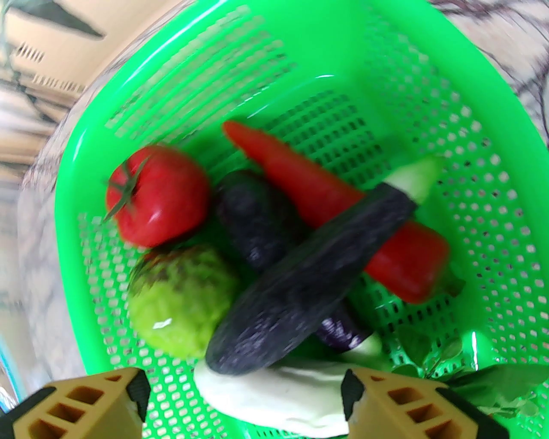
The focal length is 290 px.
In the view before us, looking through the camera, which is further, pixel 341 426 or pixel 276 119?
pixel 276 119

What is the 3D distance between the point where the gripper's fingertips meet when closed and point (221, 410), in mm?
99

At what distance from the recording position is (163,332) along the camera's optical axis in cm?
14.9

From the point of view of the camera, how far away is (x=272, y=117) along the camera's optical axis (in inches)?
8.13

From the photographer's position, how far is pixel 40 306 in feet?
1.371

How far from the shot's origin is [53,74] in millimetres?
353

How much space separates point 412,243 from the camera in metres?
0.123

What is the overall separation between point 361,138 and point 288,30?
3.41 inches

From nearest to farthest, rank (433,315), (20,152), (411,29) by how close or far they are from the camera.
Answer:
(411,29)
(433,315)
(20,152)

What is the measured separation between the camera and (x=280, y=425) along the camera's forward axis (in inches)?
5.13

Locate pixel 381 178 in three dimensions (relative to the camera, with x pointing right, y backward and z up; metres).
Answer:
(0.083, -0.164, 0.028)

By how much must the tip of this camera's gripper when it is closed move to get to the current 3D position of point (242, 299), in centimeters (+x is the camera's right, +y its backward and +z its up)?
(-0.5, -4.6, 1.2)

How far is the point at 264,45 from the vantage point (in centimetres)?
16.3

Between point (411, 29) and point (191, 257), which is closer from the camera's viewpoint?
point (411, 29)

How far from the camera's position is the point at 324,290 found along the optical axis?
11.5 cm

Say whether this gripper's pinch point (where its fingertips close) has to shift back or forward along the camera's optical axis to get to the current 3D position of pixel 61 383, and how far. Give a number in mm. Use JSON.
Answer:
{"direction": "back", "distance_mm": 27}

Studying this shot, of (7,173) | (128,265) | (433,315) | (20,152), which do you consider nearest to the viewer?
(433,315)

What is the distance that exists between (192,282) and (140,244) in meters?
0.055

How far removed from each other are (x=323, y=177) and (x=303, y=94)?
0.080m

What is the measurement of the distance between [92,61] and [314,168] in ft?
1.433

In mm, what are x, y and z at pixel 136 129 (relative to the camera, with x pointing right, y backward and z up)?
(-83, -197, 70)

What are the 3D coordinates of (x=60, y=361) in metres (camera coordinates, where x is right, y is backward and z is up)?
(-0.327, -0.372, -0.243)

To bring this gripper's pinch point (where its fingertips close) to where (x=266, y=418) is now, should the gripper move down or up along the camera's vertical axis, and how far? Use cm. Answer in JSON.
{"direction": "down", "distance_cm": 6.2}

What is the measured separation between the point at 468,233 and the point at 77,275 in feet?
0.796

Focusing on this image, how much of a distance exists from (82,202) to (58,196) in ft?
0.078

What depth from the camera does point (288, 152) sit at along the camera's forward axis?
172mm
